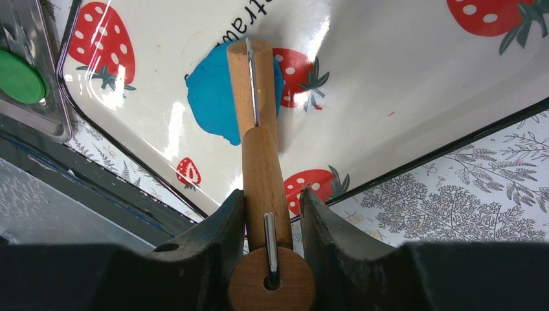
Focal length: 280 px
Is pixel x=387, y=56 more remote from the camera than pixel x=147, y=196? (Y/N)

N.

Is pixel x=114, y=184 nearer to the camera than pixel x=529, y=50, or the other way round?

pixel x=529, y=50

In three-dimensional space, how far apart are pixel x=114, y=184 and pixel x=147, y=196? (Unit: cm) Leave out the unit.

5.2

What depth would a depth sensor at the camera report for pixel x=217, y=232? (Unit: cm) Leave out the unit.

8.5

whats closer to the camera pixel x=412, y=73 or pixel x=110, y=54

pixel x=412, y=73

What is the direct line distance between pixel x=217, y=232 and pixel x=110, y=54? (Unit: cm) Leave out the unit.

24.1

